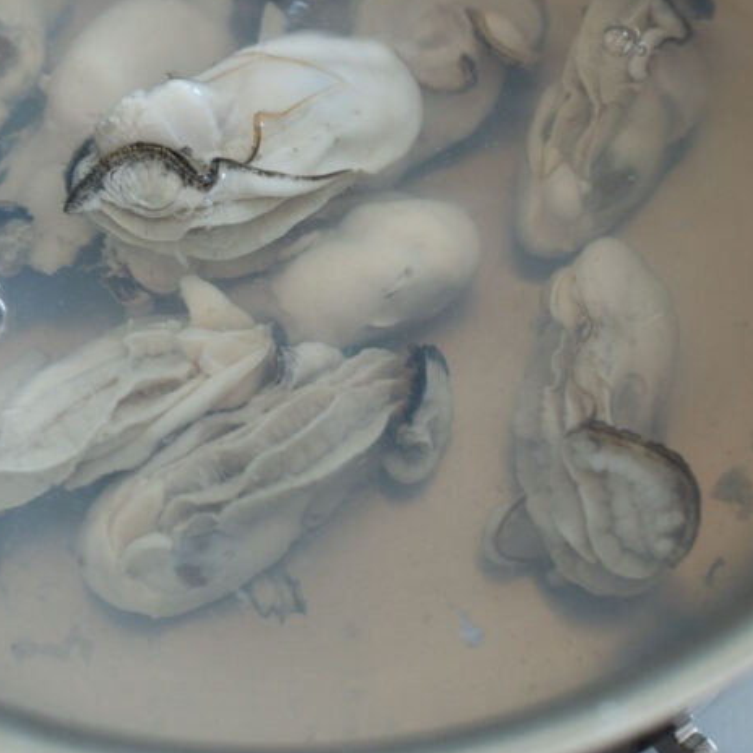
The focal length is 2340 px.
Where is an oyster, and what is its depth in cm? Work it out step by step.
Pixel: (249, 481)
Edge pixels: (93, 589), (427, 354)
Span in the image = √((427 - 93)² + (589 - 354)²) = 408 px
Actual span ≈ 6.3 cm
Distance from the camera = focal length · actual span / span in the image = 2340 · 6.3 / 408 = 36.1 cm
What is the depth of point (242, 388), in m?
0.371
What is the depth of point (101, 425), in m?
0.367
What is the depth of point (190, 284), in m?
0.381
